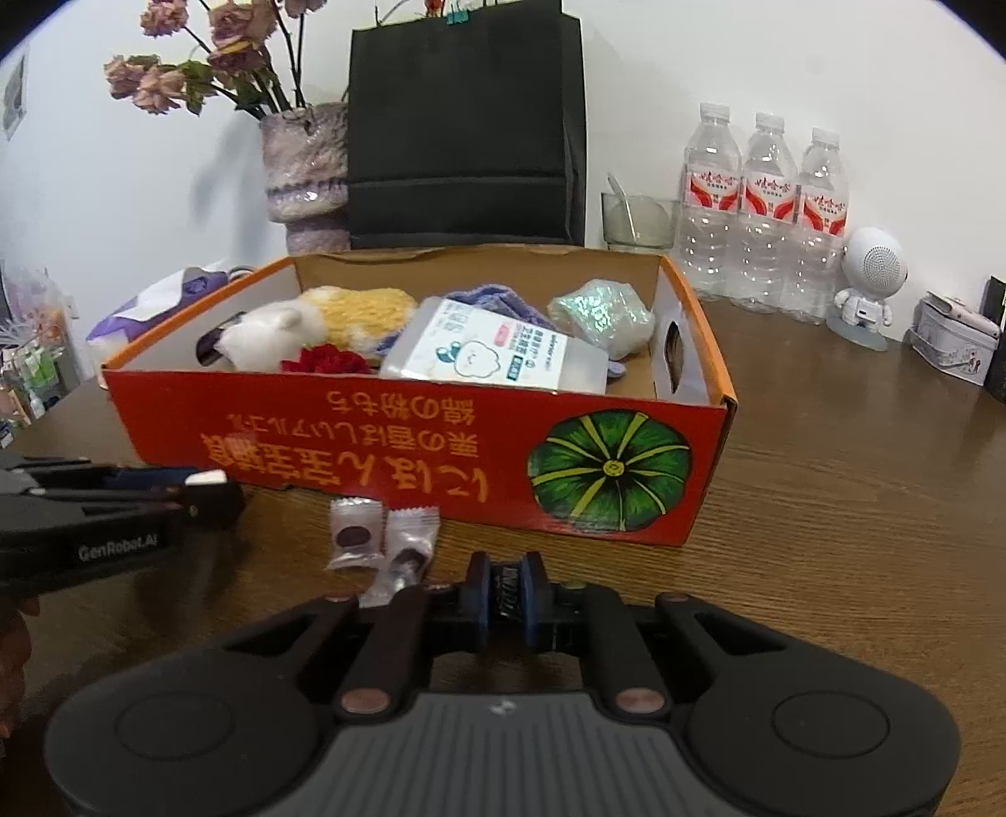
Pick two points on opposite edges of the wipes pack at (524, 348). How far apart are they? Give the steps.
True size ~ 8.6 cm
Edges: (401, 335), (606, 357)
Size in the image = sqrt((606 - 401)**2 + (357 - 335)**2) = 206 px
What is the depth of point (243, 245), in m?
0.672
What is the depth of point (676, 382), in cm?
23.0
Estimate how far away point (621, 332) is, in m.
0.295
